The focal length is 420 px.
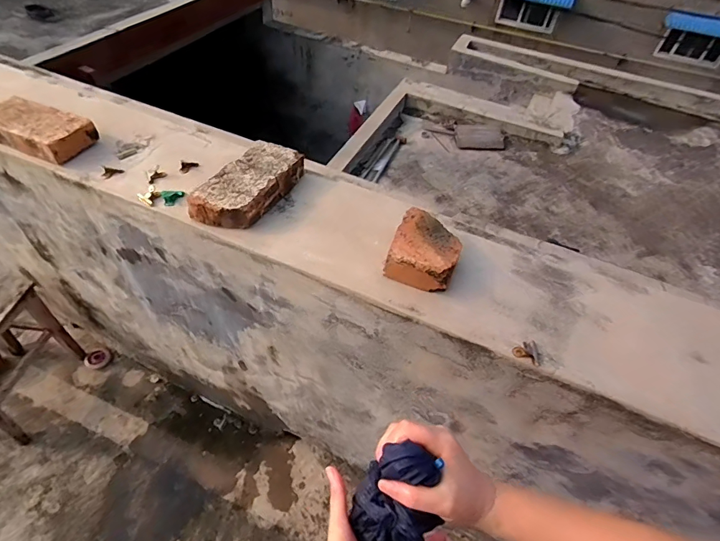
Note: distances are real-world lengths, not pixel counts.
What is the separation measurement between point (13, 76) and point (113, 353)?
0.976 m

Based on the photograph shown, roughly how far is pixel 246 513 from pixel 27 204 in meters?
1.061

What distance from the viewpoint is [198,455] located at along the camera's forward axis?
1396mm

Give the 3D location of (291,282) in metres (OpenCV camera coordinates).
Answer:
(-0.123, 0.021, 0.751)

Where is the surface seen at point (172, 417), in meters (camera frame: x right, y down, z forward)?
(-0.662, 0.517, 1.474)

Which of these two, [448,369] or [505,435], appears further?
[505,435]

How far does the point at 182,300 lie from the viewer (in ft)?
3.356

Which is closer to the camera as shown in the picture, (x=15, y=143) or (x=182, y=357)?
(x=15, y=143)

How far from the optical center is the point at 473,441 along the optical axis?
87.7 cm

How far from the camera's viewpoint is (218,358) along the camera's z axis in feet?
3.905

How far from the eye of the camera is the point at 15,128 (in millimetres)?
833

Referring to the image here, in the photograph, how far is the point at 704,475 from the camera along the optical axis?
2.085 feet

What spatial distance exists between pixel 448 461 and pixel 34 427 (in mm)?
1596

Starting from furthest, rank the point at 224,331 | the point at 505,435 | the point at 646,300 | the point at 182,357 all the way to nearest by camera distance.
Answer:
the point at 182,357, the point at 224,331, the point at 505,435, the point at 646,300

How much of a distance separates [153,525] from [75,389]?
0.587 metres

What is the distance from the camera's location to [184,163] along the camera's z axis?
2.820 feet

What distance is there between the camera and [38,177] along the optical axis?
882mm

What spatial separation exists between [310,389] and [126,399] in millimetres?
854

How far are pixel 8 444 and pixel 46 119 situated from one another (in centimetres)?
113.1

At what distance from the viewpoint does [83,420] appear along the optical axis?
144.7 centimetres

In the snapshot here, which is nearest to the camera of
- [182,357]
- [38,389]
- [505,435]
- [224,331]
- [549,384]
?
[549,384]

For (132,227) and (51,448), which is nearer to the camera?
(132,227)

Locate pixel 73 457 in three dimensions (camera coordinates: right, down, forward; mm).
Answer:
(-936, 612, 1363)
